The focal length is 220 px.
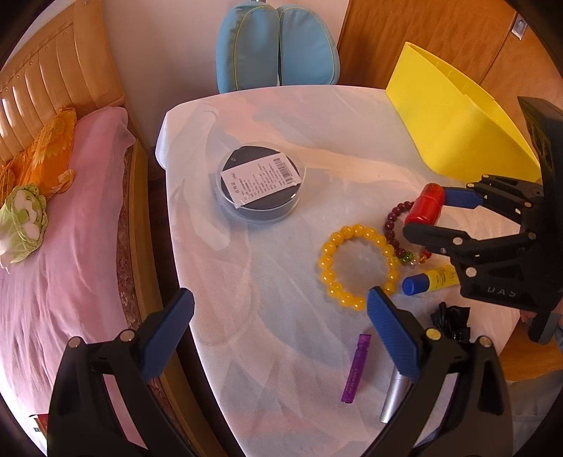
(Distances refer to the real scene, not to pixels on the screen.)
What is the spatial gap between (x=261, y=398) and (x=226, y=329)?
0.06 meters

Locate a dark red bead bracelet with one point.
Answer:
(396, 214)

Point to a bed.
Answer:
(70, 211)

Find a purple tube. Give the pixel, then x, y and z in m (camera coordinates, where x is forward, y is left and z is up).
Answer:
(355, 369), at (0.132, -0.058, -0.106)

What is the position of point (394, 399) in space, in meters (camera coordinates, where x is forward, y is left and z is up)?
(0.116, -0.094, -0.137)

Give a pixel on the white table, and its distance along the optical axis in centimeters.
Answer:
[317, 123], 24.4 centimeters

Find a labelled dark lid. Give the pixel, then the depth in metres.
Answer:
(260, 183), 0.172 metres

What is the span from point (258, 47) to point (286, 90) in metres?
0.40

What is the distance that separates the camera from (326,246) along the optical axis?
17.1 cm

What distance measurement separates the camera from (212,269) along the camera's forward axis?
16.2cm

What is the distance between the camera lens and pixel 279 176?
17.8 centimetres

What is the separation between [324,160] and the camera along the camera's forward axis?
218mm

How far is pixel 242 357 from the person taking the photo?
0.451 ft

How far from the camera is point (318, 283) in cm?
16.5

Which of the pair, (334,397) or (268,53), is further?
(268,53)

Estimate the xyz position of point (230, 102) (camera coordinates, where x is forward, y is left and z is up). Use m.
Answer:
(0.249, 0.066, 0.172)

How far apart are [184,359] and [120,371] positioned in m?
0.82

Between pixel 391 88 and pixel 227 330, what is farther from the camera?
pixel 391 88

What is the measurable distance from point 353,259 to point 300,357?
0.09 metres

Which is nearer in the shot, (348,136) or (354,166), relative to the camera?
(354,166)

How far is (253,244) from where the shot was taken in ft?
0.57

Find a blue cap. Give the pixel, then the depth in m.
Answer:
(416, 284), 0.155 m

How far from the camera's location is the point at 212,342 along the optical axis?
0.458 feet
